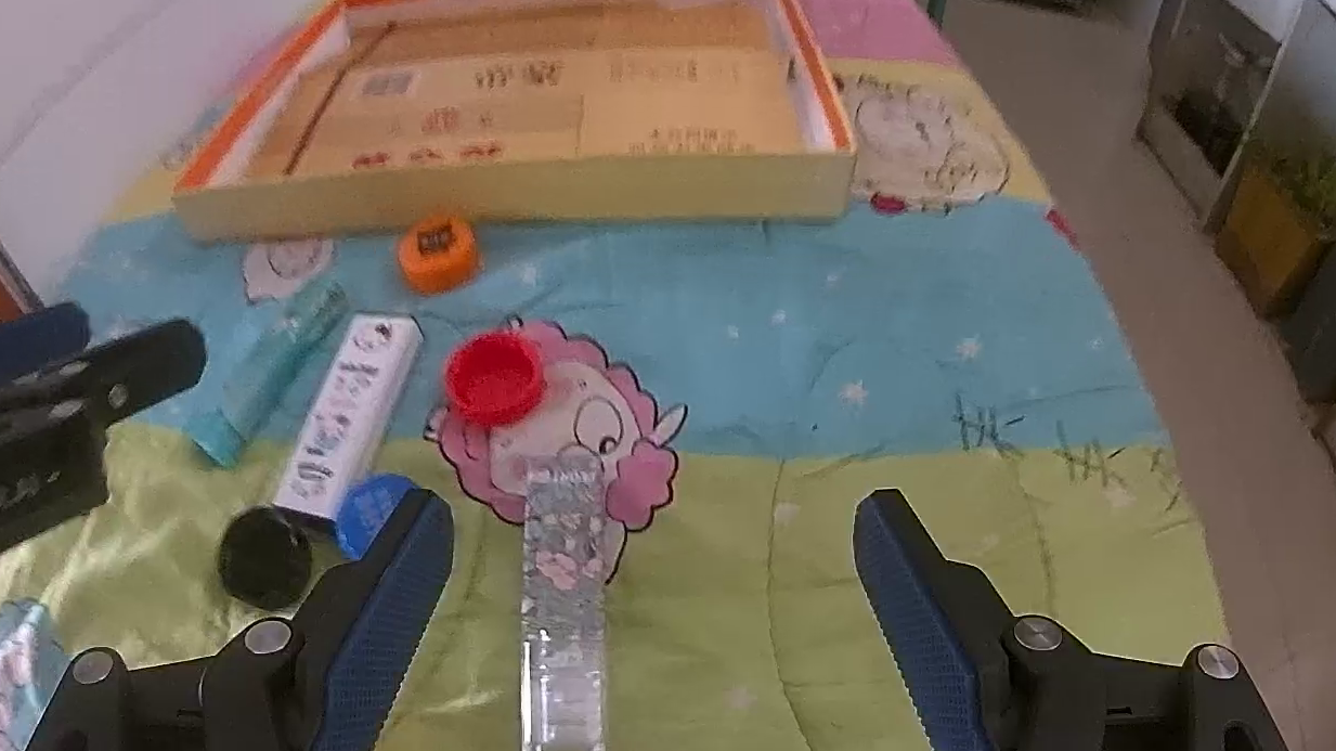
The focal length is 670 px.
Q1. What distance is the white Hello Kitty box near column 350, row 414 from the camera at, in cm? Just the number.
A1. 19.3

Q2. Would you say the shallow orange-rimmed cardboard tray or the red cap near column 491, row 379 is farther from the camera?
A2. shallow orange-rimmed cardboard tray

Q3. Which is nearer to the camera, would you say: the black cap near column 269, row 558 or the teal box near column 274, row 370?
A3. black cap

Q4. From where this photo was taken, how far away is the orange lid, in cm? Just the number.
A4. 23.8

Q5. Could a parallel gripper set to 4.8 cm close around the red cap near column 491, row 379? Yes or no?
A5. yes

